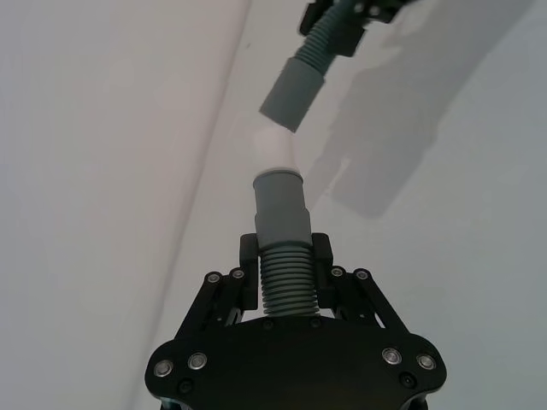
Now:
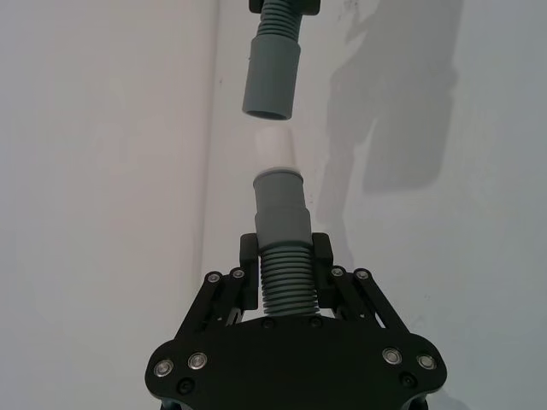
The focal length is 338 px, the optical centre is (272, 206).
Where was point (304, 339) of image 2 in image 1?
on the gripper
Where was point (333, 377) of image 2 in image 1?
on the gripper
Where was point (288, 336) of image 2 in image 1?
on the gripper
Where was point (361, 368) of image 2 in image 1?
on the gripper
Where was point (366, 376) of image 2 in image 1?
on the gripper
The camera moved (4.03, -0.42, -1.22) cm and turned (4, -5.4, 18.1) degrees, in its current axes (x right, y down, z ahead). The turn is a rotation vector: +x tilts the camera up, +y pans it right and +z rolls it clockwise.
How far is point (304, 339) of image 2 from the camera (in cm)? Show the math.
Same point in image 1: it moves with the camera, so can't triangulate
Depth by eye ≈ 9.7 cm
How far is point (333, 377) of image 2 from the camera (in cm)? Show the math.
Same point in image 1: it moves with the camera, so can't triangulate
Depth by eye ≈ 8.6 cm
